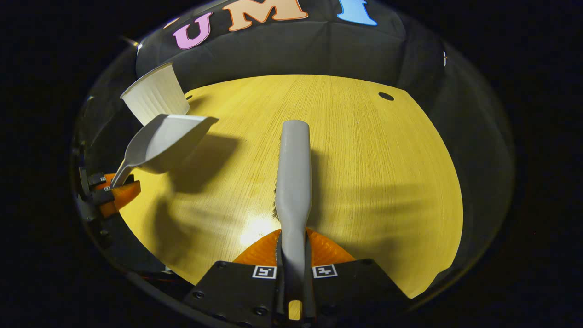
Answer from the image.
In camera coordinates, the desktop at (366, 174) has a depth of 7.3 in.
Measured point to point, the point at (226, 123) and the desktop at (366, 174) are 10.9 in apart.
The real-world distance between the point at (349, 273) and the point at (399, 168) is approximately 7.8 in.
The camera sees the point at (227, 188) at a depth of 7.4 in.
